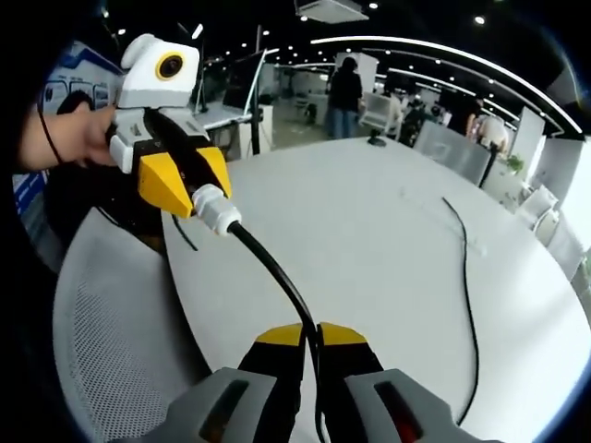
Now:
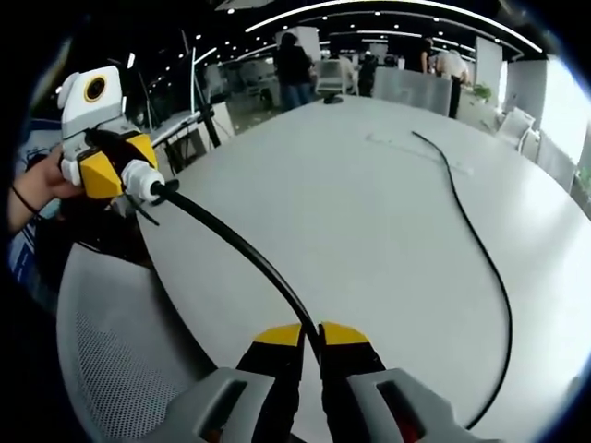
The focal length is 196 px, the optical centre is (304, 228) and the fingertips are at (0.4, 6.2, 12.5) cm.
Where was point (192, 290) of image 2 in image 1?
[204, 296]
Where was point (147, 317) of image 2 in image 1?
[150, 306]
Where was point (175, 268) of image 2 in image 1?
[191, 268]
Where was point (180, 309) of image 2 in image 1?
[186, 308]
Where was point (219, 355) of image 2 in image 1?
[216, 358]
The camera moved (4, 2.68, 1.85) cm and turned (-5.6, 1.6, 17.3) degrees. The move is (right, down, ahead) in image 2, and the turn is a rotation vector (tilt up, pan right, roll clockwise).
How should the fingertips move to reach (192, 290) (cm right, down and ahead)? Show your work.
Match in image 1: (204, 296)
Lens distortion: too large to triangulate
Estimated depth ≈ 24.4 cm
Right of the camera ≈ -16.4 cm
Down from the camera ≈ 9.0 cm
Offset = (right, down, depth) - fingertips = (-16.4, 9.0, 24.4) - (0.4, 6.2, 12.5) = (-16.8, 2.8, 11.9) cm
Would the fingertips close on that exact spot? no
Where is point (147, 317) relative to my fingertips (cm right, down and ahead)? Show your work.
Match in image 1: (150, 306)
Lens distortion: too large to triangulate
Estimated depth ≈ 20.2 cm
Right of the camera ≈ -23.9 cm
Down from the camera ≈ 13.6 cm
Offset = (right, down, depth) - fingertips = (-23.9, 13.6, 20.2) - (0.4, 6.2, 12.5) = (-24.3, 7.4, 7.7) cm
Would the fingertips close on that exact spot? no
